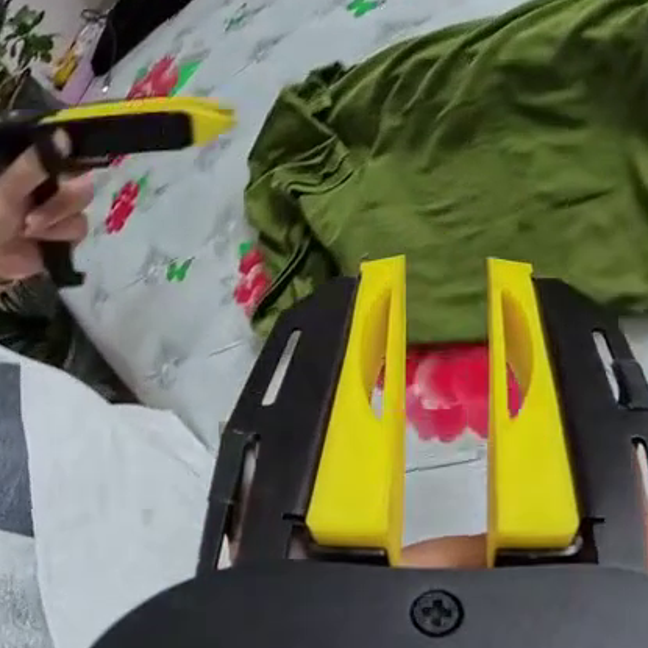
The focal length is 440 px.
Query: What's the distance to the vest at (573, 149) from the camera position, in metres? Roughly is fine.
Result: 0.21 metres.
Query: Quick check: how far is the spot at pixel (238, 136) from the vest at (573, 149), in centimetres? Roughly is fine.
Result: 32 centimetres.
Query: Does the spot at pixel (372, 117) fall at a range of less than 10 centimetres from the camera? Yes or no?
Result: No.
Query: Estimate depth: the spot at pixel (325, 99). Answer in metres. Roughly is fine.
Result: 0.32 metres.
